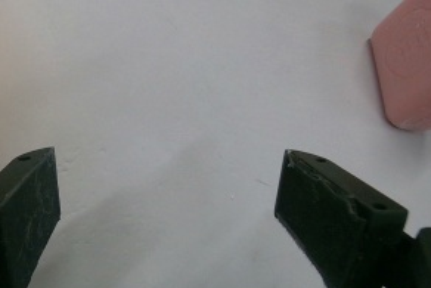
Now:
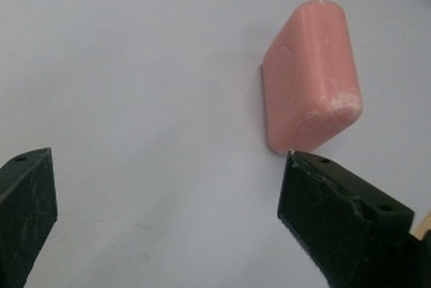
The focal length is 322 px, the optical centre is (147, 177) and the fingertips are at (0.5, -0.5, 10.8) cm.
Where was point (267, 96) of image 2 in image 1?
[384, 67]
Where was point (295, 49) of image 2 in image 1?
out of view
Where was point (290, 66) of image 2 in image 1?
out of view
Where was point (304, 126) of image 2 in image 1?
out of view
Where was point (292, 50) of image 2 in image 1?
out of view
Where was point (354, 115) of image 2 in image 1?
out of view
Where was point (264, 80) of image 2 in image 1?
[376, 52]
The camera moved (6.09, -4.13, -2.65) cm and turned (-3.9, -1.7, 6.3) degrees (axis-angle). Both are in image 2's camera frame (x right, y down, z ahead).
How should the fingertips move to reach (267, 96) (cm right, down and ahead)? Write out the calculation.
Match in image 1: (384, 67)
Lens distortion: small
With the camera's turn undone = (384, 67) rotated by (3.9, 1.7, -6.3) degrees = (391, 12)
Shift in x = 391 - 267 = 124 px
Pixels from centre = 391 - 147 = 244 px
Depth = (focal length · move right - pixels from centre · move ahead) / shift = (322 · 6.09 - 244 · (-2.65)) / 124 = (1960.98 - (-646.6)) / 124 = 2607.58 / 124 = 21.0 cm
Right of the camera = (x - centre x) · depth / focal length = (267 - 147) · 21.0 / 322 = 7.8 cm
Down from the camera = (y - centre y) · depth / focal length = (96 - 177) · 21.0 / 322 = -5.3 cm
Offset = (right, down, depth) - fingertips = (7.8, -5.3, 21.0) - (0.5, -0.5, 10.8) = (7.3, -4.8, 10.2) cm
Would the fingertips close on that exact spot? no
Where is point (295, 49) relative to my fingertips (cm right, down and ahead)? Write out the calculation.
Match in image 1: out of view, so can't triangulate
Depth ≈ 17.8 cm
Right of the camera ≈ 8.3 cm
Down from the camera ≈ -7.2 cm
Offset = (right, down, depth) - fingertips = (8.3, -7.2, 17.8) - (0.5, -0.5, 10.8) = (7.8, -6.7, 7.0) cm
Would the fingertips close on that exact spot? no
